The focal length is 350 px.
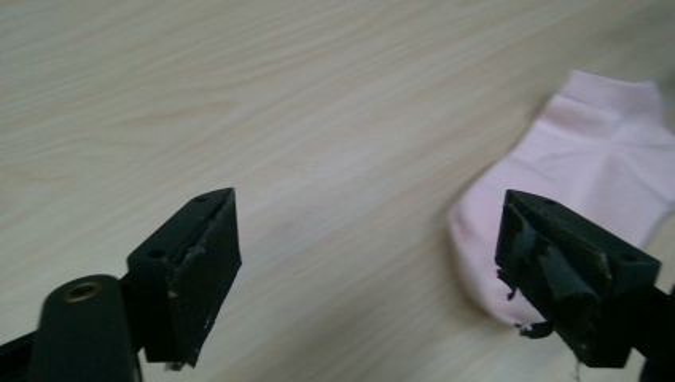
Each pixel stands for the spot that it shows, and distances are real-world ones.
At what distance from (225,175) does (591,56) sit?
273mm

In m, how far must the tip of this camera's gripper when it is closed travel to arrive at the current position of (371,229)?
0.066

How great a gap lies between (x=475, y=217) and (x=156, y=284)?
0.160 m

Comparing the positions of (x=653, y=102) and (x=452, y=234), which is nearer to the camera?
(x=452, y=234)

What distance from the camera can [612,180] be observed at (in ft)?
0.641

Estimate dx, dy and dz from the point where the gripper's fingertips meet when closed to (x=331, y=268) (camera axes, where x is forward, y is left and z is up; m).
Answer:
(0.054, 0.012, -0.030)

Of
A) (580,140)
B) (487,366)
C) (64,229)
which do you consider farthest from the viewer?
(580,140)

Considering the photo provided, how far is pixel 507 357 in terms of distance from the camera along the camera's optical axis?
0.152m

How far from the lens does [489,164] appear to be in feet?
0.661

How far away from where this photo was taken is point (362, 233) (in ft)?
0.579

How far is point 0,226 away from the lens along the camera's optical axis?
0.170 meters

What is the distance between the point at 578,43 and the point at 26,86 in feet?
1.245

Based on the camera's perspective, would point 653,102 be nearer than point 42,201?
No

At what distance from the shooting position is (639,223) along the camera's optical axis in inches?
7.27

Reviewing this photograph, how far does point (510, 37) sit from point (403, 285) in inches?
8.29

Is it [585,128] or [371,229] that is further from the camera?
[585,128]

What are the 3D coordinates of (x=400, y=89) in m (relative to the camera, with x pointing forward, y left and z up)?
(0.225, -0.041, 0.066)

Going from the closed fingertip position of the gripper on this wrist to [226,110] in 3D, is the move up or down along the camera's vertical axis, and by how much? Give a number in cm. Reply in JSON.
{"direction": "up", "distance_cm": 5.6}

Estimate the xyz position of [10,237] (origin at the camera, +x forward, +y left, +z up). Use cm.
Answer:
(16.8, 16.0, -2.3)

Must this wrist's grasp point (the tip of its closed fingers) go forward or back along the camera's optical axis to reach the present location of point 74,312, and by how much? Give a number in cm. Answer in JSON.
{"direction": "back", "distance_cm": 5.5}

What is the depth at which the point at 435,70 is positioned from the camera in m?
0.236

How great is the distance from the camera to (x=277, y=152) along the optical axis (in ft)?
0.648

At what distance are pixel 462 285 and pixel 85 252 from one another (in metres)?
0.183

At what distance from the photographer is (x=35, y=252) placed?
165mm

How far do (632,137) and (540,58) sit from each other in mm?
81

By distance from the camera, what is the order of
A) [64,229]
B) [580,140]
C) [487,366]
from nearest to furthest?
[487,366], [64,229], [580,140]

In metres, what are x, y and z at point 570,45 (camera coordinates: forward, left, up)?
(0.258, -0.175, 0.110)
